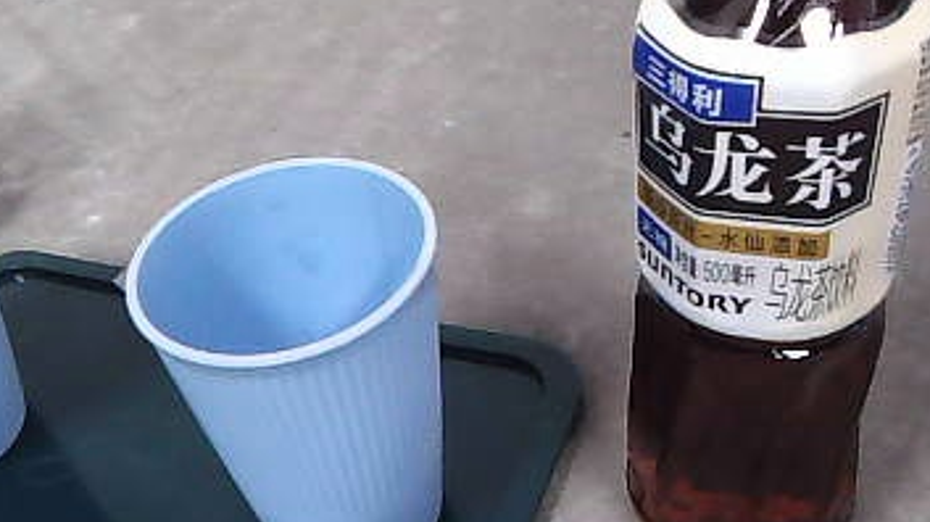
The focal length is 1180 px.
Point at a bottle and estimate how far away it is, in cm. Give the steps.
Pixel: (789, 32)
Endpoints: (640, 164), (907, 209)
Apparent span = sqrt((907 - 640)^2 + (209 - 164)^2) = 271 px
Actual span ≈ 5.5 cm
Depth = focal length * actual span / apparent span = 1180 * 5.5 / 271 = 23.9 cm
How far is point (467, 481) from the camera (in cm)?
37.4
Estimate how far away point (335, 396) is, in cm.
29.0
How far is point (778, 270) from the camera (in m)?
0.253
